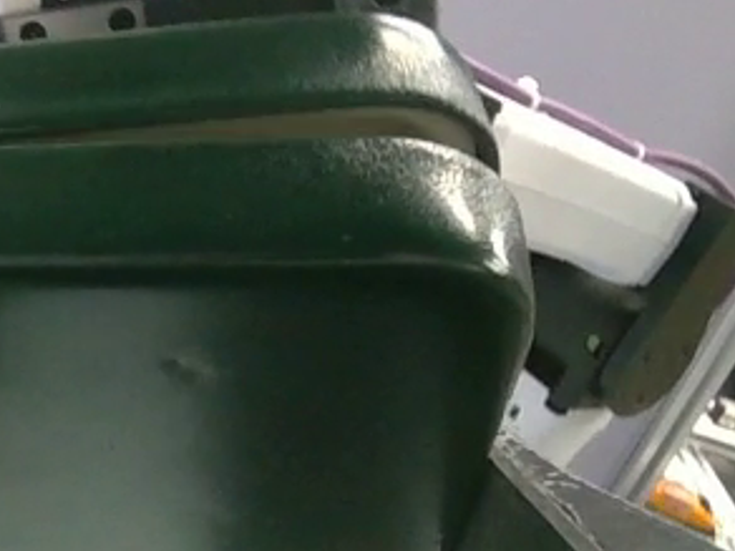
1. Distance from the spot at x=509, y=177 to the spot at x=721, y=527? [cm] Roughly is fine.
94 cm
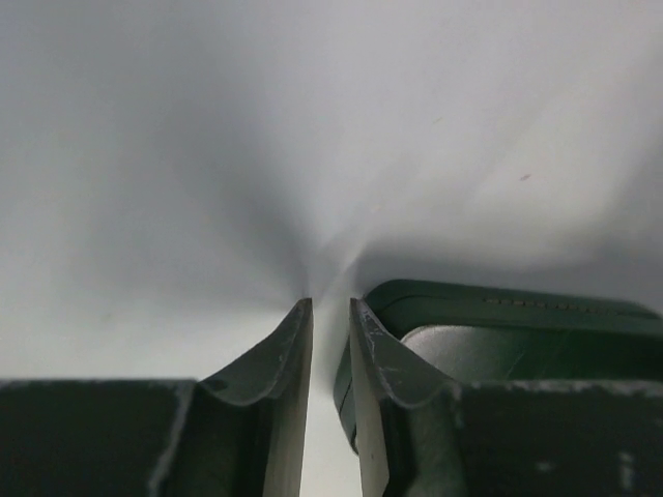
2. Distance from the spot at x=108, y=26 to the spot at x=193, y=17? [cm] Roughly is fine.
2 cm
